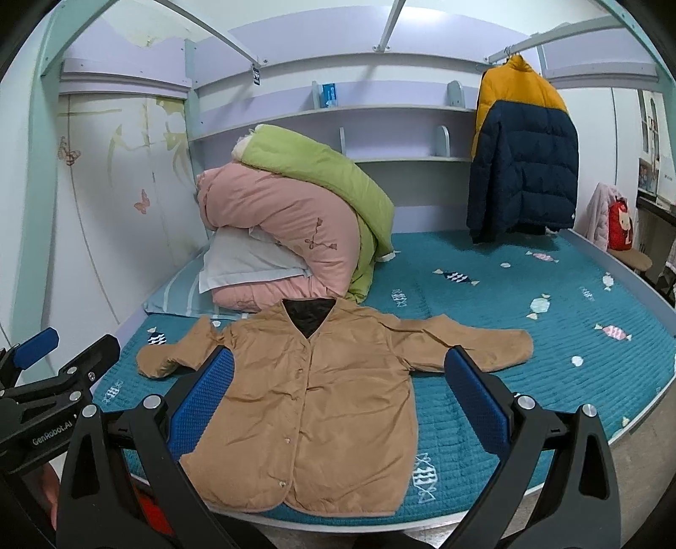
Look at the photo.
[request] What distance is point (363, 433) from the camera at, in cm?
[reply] 40.4 cm.
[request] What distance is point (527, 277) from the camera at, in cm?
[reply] 81.0 cm.
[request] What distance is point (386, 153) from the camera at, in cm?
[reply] 109.7 cm.
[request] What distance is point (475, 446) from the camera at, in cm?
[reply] 34.4 cm.
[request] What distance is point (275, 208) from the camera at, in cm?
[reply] 70.1 cm.
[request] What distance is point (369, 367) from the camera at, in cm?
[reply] 54.1 cm.
